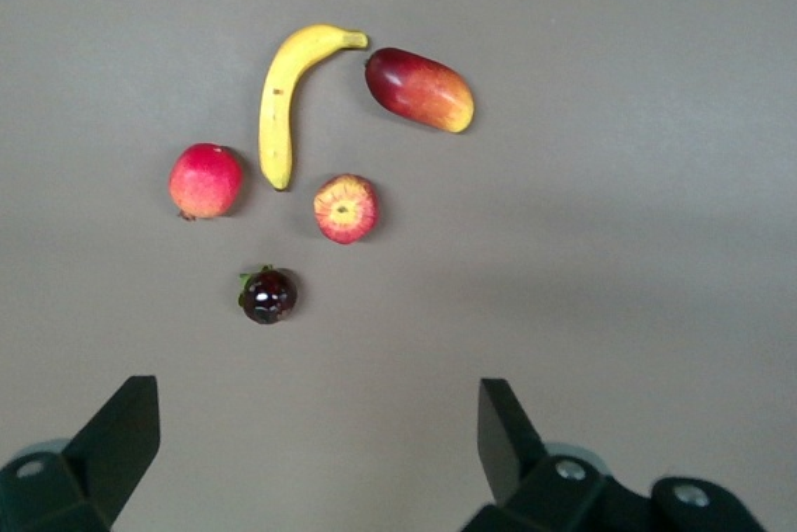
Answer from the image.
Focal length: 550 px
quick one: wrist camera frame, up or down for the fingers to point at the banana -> up
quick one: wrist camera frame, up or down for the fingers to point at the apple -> up
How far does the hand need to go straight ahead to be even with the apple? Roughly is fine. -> 15 inches
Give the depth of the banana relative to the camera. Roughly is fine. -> 23 inches
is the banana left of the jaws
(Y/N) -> Y
